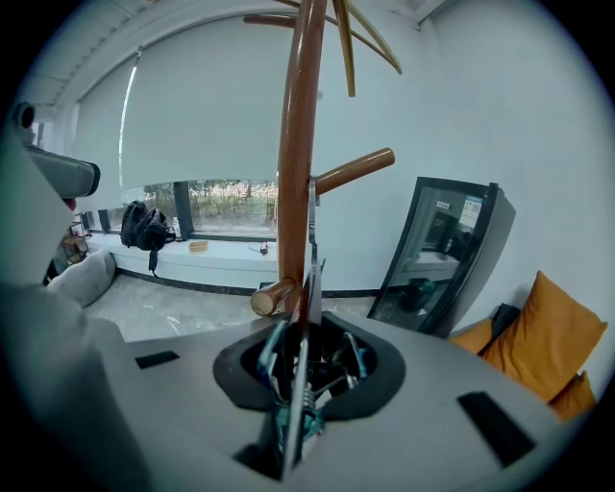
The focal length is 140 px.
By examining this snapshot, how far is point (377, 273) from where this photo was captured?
3.955ft

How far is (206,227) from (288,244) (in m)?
1.515

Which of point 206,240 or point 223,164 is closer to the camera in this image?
point 223,164

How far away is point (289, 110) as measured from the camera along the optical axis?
0.103 m

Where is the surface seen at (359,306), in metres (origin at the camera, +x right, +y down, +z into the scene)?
(0.433, 0.557, 1.179)

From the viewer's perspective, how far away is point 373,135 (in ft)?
2.511

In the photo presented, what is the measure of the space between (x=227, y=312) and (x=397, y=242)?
4.773 feet

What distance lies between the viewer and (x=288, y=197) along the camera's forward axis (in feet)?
0.453

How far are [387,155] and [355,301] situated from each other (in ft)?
4.293

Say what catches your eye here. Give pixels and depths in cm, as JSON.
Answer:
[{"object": "pole", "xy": [296, 144], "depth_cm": 11.5}]

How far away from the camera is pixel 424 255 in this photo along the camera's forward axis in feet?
1.884

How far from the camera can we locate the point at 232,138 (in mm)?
860

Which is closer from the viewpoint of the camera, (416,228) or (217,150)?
(416,228)

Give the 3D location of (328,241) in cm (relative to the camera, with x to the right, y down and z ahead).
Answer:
(12.8, -0.8, 104.5)

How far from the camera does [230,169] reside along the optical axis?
94.8cm

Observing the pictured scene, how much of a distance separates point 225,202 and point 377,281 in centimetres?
157.5

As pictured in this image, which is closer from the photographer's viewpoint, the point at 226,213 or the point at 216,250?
the point at 216,250

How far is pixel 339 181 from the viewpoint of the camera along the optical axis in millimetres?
126
